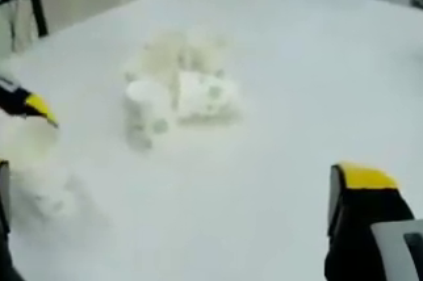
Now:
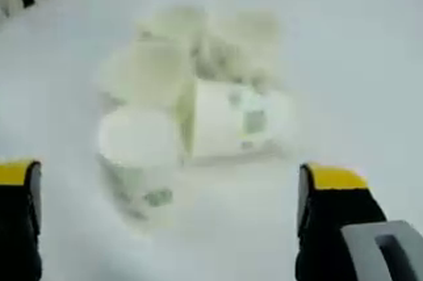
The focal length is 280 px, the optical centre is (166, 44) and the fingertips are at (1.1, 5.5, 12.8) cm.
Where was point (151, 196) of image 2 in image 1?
[156, 125]
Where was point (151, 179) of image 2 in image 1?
[156, 112]
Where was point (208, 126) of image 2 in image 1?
[187, 94]
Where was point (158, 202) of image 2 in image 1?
[159, 131]
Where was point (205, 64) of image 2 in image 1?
[186, 65]
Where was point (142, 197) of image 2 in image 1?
[151, 125]
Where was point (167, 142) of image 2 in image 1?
[164, 94]
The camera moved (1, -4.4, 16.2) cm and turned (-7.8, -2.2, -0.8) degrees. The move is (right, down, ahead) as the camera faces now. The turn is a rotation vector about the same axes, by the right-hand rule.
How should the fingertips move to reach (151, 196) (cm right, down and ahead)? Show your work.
In image 1: (156, 125)
Lens distortion: too large to triangulate
Depth ≈ 15.7 cm
Right of the camera ≈ -0.9 cm
Down from the camera ≈ 9.6 cm
From the fingertips = (right, down, depth) − fingertips = (-0.9, 9.6, 15.7) − (1.1, 5.5, 12.8) = (-2.0, 4.1, 2.9) cm
Between the fingers? no
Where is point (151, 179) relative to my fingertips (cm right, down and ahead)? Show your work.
In image 1: (156, 112)
Lens distortion: too large to triangulate
Depth ≈ 15.0 cm
Right of the camera ≈ -0.9 cm
Down from the camera ≈ 7.9 cm
From the fingertips = (right, down, depth) − fingertips = (-0.9, 7.9, 15.0) − (1.1, 5.5, 12.8) = (-2.0, 2.4, 2.2) cm
Between the fingers? no
